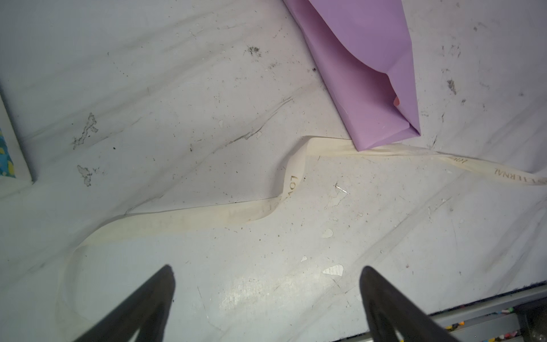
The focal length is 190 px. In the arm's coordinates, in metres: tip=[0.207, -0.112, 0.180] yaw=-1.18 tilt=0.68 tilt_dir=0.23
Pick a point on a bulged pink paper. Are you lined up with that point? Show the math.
Bulged pink paper: pixel (356, 32)
Going straight down, the gripper lands at: (250, 237)
Gap right in the image ~ 0.133 m
Gap up in the image ~ 0.248 m
Image right, in the arm's axes = (cos(yaw), sin(yaw)) = (cos(-1.18), sin(-1.18)) = (0.381, -0.925)
Image up, in the arm's axes = (-sin(yaw), cos(yaw)) = (0.925, 0.381)
Move = gap right * image right + gap up * image up = 0.133 * (0.381, -0.925) + 0.248 * (0.925, 0.381) = (0.280, -0.029) m
Goal = tip + move = (0.207, -0.112) + (0.280, -0.029) = (0.487, -0.141) m
Distance to move = sqrt(0.280**2 + (-0.029)**2) = 0.281 m
Lined up (within 0.02 m)? 0.281 >= 0.02, so no
